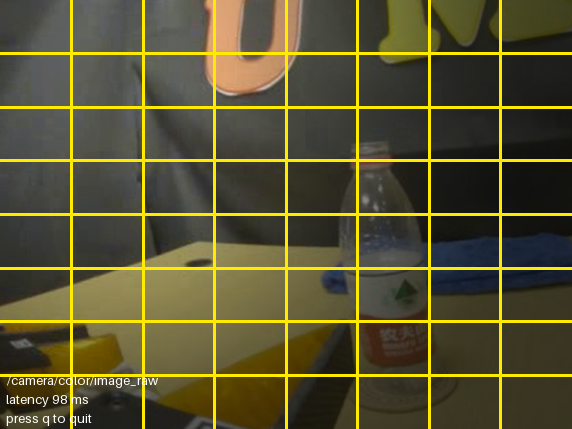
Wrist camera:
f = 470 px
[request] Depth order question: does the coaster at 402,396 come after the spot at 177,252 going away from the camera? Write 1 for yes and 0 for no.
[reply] 0
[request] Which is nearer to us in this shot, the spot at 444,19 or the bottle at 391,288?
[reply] the bottle at 391,288
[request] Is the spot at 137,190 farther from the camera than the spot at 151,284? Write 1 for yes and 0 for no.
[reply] 1
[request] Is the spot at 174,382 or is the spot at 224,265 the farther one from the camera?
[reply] the spot at 224,265
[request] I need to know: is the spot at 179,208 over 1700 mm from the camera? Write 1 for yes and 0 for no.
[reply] 0
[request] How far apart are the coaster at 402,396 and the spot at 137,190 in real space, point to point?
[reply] about 1078 mm
